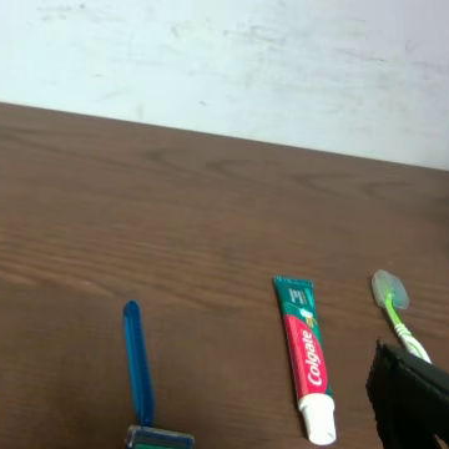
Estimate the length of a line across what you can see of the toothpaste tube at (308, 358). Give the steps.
True span: about 2.2 cm
Edges: (292, 362), (322, 356)
Apparent span = sqrt((322 - 292)^2 + (362 - 356)^2) = 31 px
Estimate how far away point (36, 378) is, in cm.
25.6
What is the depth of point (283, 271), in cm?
37.5
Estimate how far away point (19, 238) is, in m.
0.360
